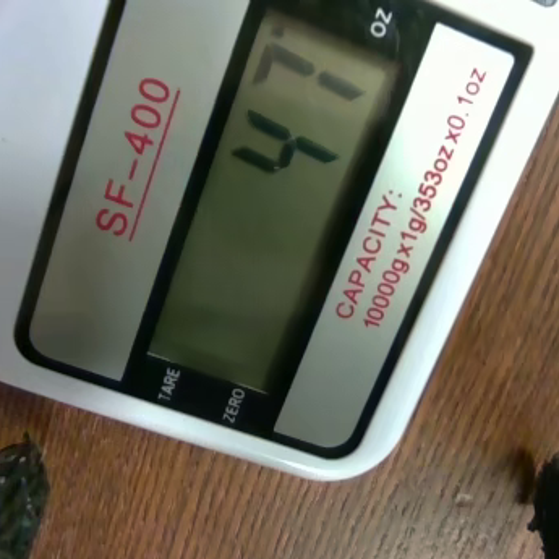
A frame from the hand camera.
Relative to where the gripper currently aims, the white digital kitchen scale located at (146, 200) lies 2 cm left and 5 cm up.
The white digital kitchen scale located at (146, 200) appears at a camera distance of 7 cm.
